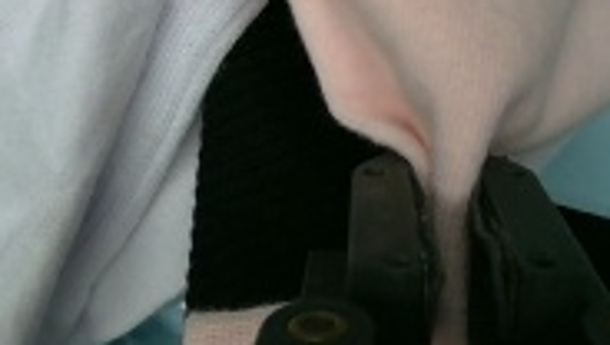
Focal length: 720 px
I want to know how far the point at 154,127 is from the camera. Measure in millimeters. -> Somewhere near 144 millimetres.
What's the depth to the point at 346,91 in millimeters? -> Close to 104 millimetres.
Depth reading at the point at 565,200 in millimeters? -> The depth is 155 millimetres.
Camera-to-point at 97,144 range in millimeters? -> Close to 138 millimetres.
